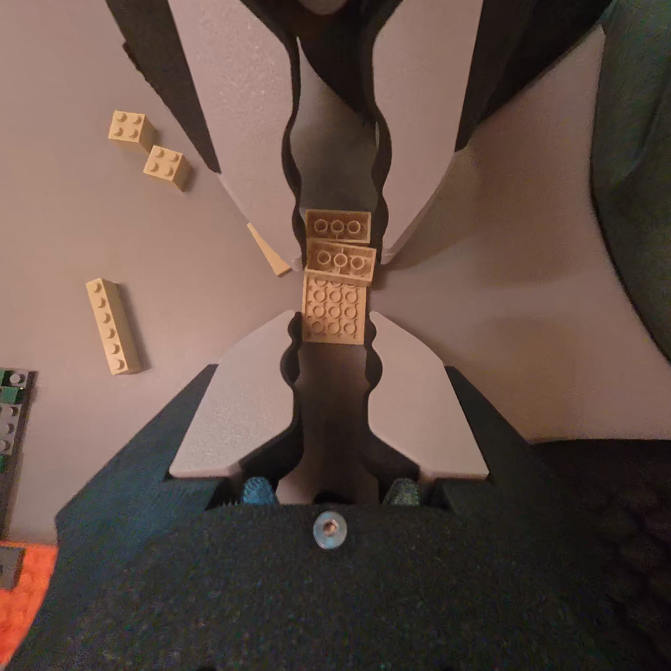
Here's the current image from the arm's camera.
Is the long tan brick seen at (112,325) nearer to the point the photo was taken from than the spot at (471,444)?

No.

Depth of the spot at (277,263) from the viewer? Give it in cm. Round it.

15 cm.

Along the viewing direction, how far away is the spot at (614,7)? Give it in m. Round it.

0.17 m.

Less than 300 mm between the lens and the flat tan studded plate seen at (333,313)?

Yes.

